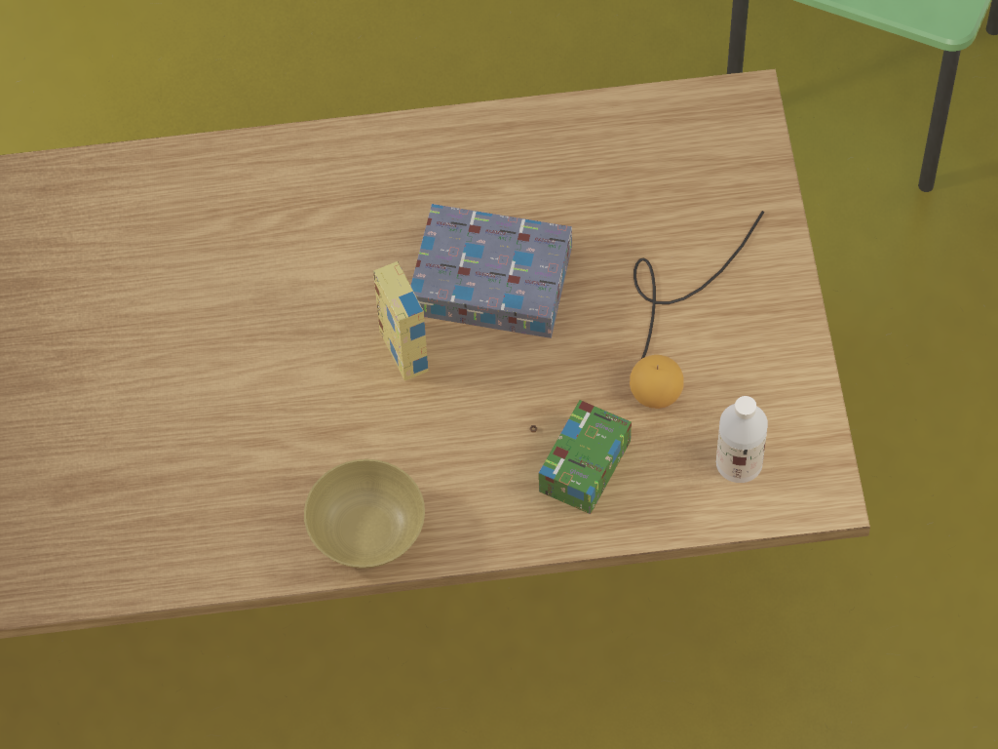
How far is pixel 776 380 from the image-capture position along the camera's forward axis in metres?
4.330

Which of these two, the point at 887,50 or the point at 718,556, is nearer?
the point at 718,556

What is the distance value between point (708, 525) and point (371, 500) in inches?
19.08

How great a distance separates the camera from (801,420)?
14.095 feet

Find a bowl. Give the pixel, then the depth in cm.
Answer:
(364,513), 422.9 cm

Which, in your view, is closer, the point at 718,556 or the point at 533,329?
the point at 533,329

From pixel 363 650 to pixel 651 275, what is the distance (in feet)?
2.957

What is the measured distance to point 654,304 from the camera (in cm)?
439.3

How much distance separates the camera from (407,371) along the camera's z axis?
14.177 ft

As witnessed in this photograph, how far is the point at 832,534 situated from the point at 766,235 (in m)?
0.507

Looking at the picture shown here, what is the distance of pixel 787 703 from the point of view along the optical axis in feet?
15.884

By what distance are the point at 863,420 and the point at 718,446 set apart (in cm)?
95.0

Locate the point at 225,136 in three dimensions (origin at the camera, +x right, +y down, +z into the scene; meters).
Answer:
(-0.424, -0.370, 4.565)

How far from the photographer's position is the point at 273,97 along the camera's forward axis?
17.929 feet

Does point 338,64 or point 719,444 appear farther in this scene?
point 338,64

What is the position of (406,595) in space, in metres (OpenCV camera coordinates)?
(-0.155, 0.372, 4.952)

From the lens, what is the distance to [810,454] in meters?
4.268

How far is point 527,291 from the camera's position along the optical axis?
434.7 centimetres
